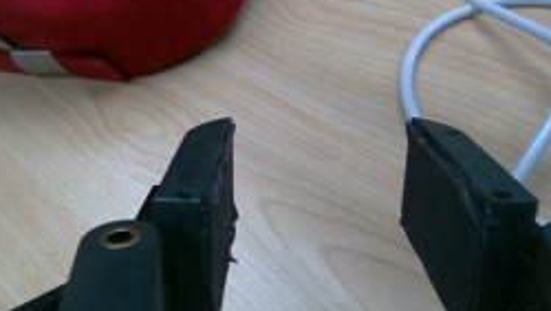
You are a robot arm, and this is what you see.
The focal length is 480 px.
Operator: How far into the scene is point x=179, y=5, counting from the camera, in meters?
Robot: ~0.21 m.
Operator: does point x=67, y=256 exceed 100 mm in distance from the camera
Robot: Yes.
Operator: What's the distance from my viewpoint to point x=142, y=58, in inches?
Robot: ~8 in.
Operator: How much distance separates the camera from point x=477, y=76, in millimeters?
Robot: ~205 mm.
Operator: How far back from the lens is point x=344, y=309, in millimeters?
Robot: ~151 mm.
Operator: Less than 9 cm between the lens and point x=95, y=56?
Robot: No.
